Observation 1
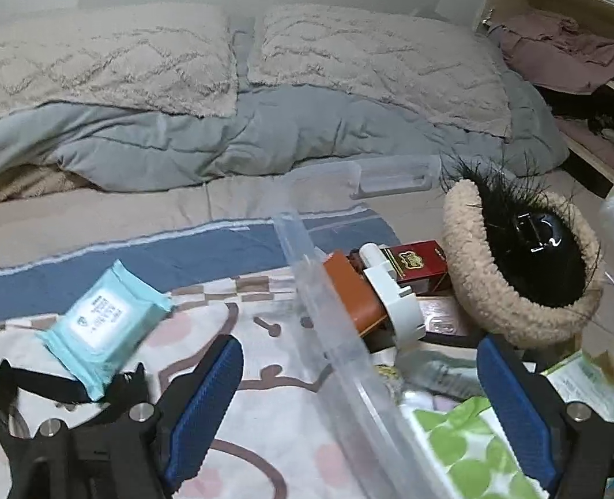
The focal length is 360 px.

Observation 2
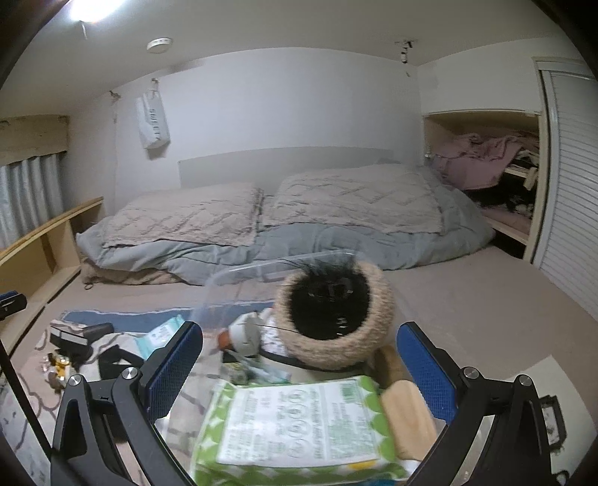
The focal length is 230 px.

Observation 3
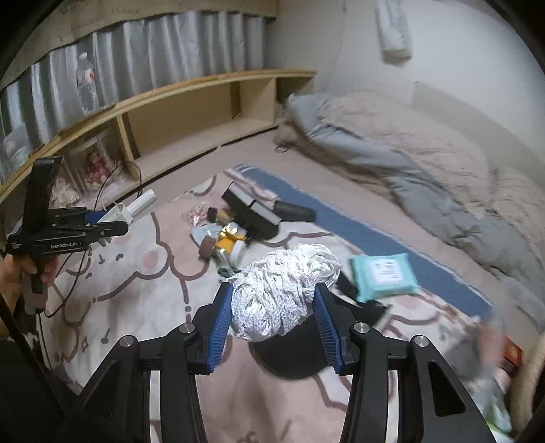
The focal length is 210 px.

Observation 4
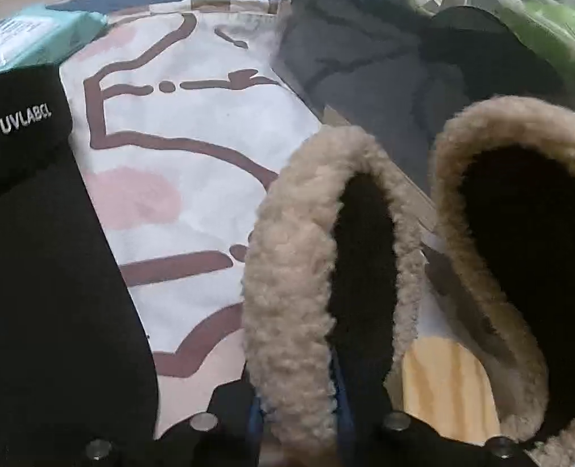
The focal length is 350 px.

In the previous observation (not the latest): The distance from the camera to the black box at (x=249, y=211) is 15.9 inches.
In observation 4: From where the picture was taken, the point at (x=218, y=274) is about 6.3 inches away.
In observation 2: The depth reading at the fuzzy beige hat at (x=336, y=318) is 9.5 inches.
